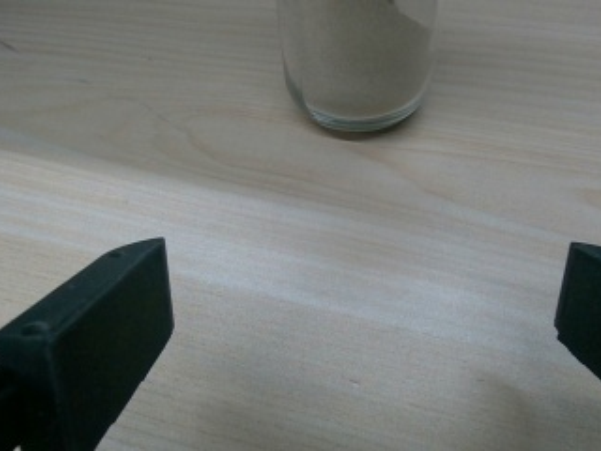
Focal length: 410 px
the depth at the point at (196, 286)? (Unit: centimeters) 17.3 cm.
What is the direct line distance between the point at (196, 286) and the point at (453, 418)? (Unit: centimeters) 11.0 cm.
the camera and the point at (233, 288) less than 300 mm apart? Yes.
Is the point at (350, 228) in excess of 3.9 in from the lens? Yes.
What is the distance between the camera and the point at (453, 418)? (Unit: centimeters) 13.5 cm.
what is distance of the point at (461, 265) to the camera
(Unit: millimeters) 168 mm.
